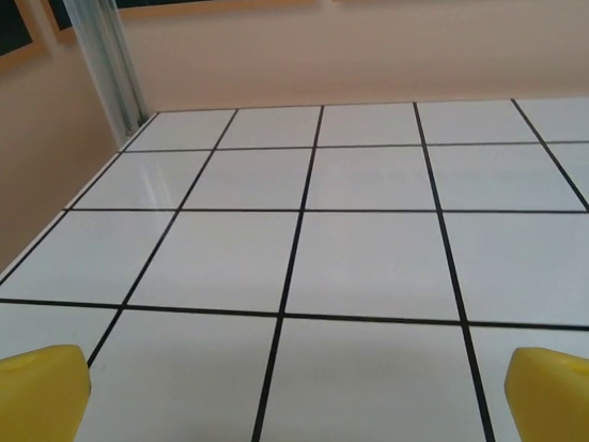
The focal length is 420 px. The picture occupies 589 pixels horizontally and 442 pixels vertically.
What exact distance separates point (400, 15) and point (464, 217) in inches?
10.24

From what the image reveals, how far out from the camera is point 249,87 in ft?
1.687

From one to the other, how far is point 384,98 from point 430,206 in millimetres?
230

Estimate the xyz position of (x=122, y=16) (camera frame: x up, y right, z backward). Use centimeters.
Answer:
(23.9, -20.2, -48.5)

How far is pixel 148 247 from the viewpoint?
304 millimetres

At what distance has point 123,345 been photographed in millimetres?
236

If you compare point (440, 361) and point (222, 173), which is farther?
point (222, 173)

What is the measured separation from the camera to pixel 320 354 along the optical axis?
0.219m

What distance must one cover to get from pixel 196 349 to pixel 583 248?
0.239m

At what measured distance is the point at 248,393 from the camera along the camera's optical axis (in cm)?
20.6

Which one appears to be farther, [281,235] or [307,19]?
[307,19]

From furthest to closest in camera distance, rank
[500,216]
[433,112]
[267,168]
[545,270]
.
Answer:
1. [433,112]
2. [267,168]
3. [500,216]
4. [545,270]

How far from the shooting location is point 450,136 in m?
0.391

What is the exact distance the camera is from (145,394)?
0.690ft

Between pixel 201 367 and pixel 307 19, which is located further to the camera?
pixel 307 19

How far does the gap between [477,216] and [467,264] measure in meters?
0.051

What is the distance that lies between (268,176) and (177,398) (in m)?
0.205

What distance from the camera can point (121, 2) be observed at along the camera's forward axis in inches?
18.70

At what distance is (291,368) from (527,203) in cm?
20.8

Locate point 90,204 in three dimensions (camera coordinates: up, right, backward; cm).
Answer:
(1.4, -17.4, -35.7)

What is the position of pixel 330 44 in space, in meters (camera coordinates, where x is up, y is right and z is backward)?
(0.198, 0.041, -0.470)

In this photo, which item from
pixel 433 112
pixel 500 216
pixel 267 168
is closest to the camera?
pixel 500 216

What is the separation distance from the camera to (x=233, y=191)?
0.352 metres
